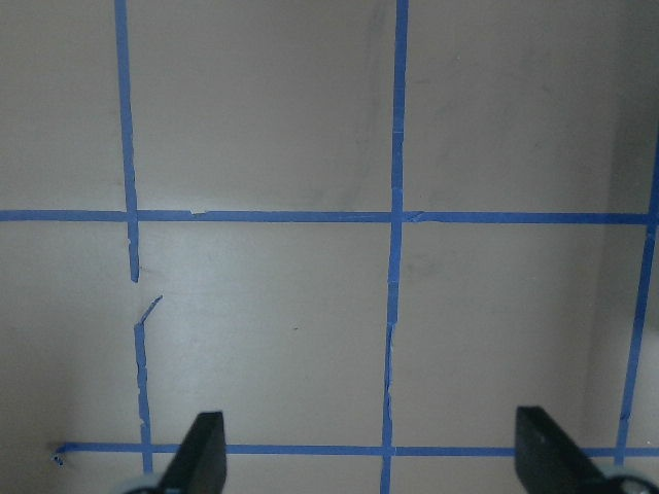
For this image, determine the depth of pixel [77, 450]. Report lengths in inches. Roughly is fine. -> Around 19 inches.
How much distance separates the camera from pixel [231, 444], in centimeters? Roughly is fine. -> 49 centimeters or so.
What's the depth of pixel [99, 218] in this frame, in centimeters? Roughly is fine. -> Looks like 45 centimeters.
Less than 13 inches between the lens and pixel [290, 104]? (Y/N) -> N
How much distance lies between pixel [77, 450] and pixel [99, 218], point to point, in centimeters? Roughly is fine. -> They're about 25 centimeters apart.
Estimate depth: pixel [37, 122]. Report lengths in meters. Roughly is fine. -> Maybe 0.43 meters.
